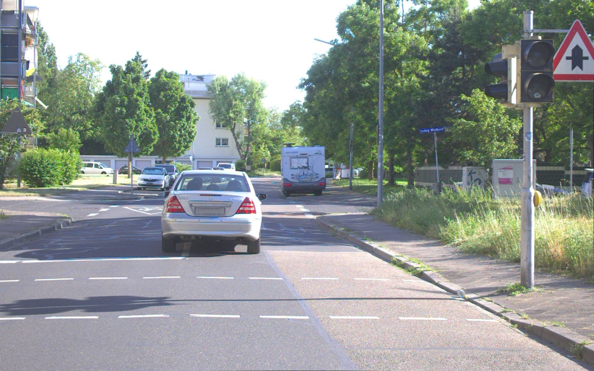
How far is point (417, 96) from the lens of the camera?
1998 inches

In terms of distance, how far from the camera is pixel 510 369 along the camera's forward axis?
831cm

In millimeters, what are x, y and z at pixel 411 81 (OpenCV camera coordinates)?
(6039, -5172, 54867)

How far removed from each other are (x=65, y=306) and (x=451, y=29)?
4588 centimetres

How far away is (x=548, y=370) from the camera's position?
27.5 ft

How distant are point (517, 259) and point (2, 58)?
48706 millimetres

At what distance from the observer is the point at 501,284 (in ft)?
45.9

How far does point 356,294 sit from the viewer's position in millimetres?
12929

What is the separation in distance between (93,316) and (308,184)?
4458 cm

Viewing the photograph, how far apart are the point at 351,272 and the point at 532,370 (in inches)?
287

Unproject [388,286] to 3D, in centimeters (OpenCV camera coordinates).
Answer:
(123, 137, 1393)

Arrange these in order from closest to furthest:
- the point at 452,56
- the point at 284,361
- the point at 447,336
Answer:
the point at 284,361 → the point at 447,336 → the point at 452,56

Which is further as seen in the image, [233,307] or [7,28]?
[7,28]

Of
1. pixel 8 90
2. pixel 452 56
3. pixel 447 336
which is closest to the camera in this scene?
pixel 447 336

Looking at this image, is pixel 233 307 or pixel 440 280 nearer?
pixel 233 307

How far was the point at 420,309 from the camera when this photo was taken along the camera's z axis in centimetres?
1180

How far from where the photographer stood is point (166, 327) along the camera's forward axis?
9933mm

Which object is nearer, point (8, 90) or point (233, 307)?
point (233, 307)

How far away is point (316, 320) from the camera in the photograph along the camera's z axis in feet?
35.2

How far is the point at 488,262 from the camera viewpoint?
54.8ft

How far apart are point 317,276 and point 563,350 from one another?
5931 millimetres

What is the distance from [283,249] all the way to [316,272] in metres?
4.40

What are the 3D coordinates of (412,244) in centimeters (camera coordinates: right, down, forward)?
(233, 123, 2098)
